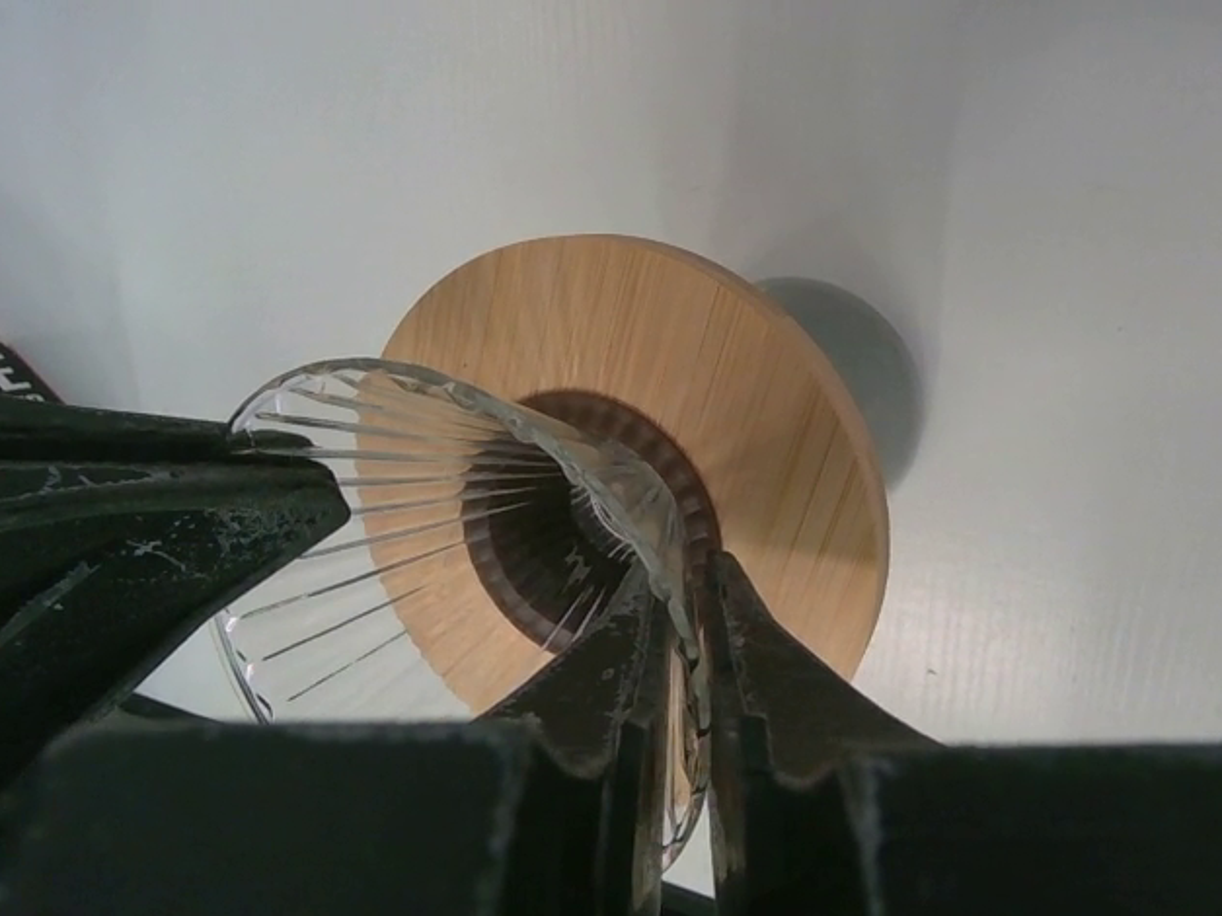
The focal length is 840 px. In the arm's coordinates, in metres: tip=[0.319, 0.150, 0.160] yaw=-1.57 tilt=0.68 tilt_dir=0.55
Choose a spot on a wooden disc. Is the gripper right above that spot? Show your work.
Wooden disc: pixel (597, 312)
Spot straight below the gripper: (869, 384)
Gap right in the picture: about -0.024 m
Gap up in the picture: about 0.042 m
Picture right, in the arm's axes = (cos(yaw), sin(yaw)) = (cos(-1.57), sin(-1.57)) = (0.001, -1.000)
Picture up, in the arm's axes = (-sin(yaw), cos(yaw)) = (1.000, 0.001)
Move = gap right * picture right + gap up * picture up = -0.024 * (0.001, -1.000) + 0.042 * (1.000, 0.001) = (0.042, 0.024) m
New position = tip + move = (0.319, 0.150) + (0.042, 0.024) = (0.361, 0.174) m
Length of the move = sqrt(0.042^2 + 0.024^2) = 0.048 m
Lined up (within 0.02 m)? 0.048 >= 0.02, so no
